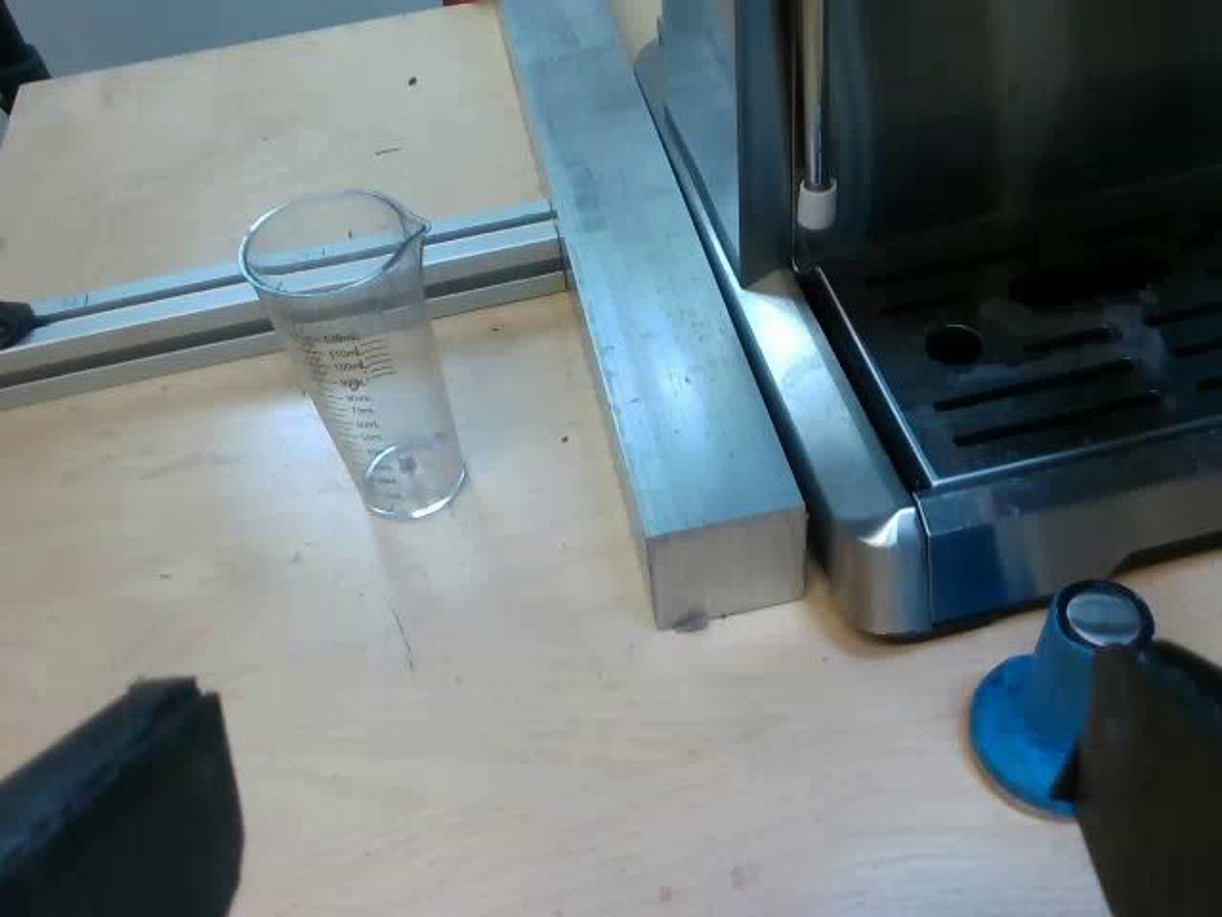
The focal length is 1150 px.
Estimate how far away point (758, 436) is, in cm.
37.5
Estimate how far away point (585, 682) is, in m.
0.38
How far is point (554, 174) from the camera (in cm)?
48.5
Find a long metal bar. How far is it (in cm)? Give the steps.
Position in the image: (659, 325)
Opposite edges: (583, 318), (716, 284)
Size in the image = √((716 - 583)² + (318 - 284)²) = 137 px
Real size ≈ 5.1 cm
Distance from the camera = focal length × real size / size in the image = 1150 × 5.1 / 137 = 42.8 cm
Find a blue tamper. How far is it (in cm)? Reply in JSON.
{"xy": [1060, 698], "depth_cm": 31.1}
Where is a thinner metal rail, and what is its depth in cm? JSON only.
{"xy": [230, 306], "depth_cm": 48.8}
